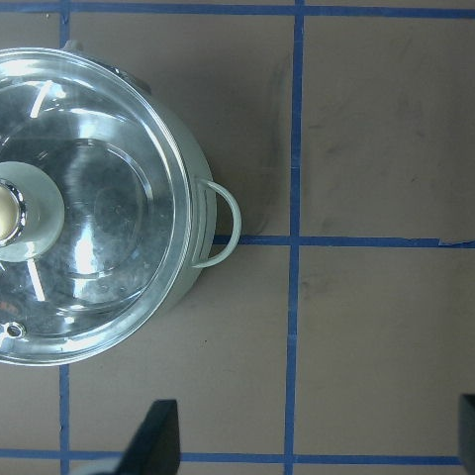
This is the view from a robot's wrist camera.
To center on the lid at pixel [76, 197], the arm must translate left.
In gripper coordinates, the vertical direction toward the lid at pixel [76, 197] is up.
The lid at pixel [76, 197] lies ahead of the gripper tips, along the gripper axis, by 21 cm.
